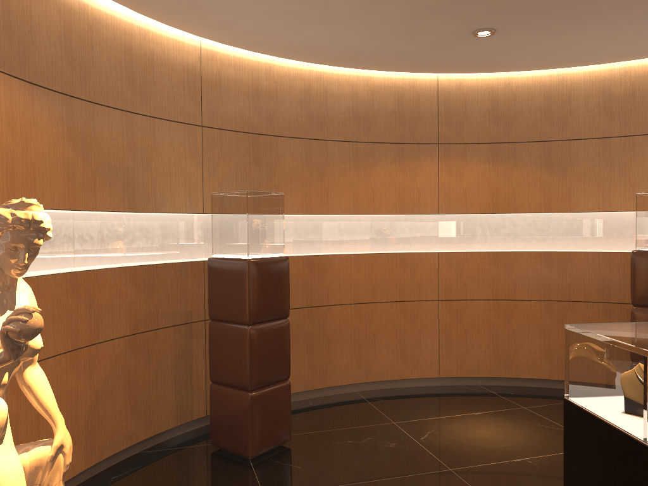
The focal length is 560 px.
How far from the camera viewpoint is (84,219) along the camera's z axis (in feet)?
12.4

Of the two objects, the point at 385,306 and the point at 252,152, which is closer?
the point at 252,152

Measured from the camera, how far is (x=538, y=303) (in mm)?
5902

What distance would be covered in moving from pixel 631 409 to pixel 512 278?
3.71m

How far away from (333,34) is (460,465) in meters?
3.49

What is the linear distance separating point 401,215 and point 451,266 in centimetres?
77

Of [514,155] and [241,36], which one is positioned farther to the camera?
[514,155]

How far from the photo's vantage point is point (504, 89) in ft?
19.4

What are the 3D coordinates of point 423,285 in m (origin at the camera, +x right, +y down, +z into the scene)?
(1.06, 0.45, 5.97)

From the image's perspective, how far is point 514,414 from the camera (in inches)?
201

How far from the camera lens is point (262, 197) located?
4.22 metres

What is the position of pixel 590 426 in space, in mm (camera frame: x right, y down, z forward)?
(1237, 853, 2603)

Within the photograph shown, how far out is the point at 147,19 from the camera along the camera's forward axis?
4.32 meters

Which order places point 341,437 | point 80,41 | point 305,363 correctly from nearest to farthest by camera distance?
1. point 80,41
2. point 341,437
3. point 305,363

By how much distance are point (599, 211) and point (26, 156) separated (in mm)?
5132

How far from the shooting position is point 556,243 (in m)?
5.84

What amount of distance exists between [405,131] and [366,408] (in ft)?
9.29

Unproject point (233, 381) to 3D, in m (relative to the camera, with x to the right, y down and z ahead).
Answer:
(-0.68, 1.03, 4.19)

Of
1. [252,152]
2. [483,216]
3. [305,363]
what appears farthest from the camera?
[483,216]

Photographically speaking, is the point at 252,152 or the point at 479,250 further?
the point at 479,250

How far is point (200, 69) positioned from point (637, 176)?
4.29m

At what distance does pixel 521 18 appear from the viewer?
4294mm

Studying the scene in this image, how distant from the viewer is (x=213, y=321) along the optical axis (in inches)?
171
